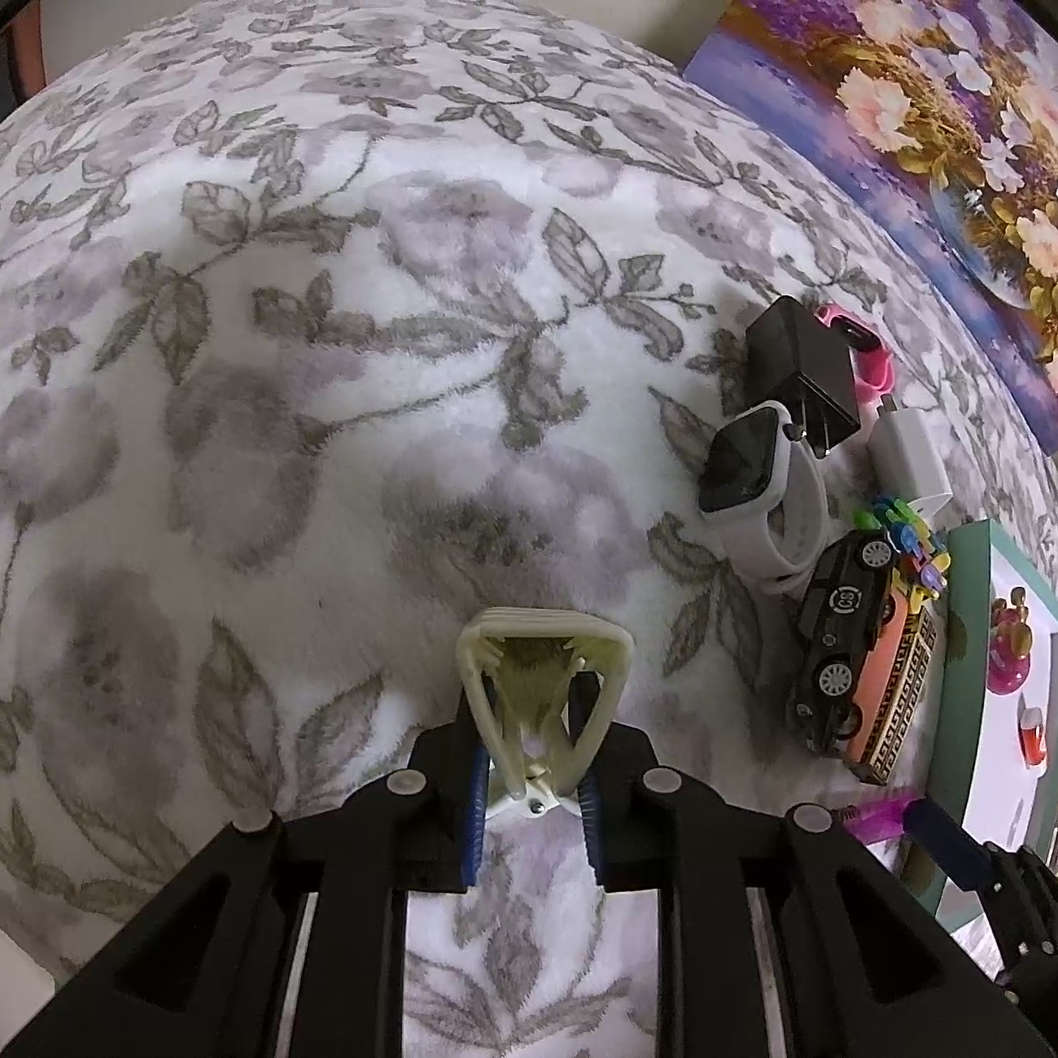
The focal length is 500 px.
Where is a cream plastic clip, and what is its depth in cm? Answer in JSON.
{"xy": [531, 655], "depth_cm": 10.8}
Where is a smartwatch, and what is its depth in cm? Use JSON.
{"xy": [761, 483], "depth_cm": 13.2}
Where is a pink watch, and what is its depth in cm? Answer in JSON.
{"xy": [874, 361], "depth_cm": 20.2}
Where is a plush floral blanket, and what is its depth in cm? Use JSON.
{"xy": [309, 336], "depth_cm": 13.1}
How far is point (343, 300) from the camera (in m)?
0.136
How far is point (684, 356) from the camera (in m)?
0.169
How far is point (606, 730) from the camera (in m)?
0.096
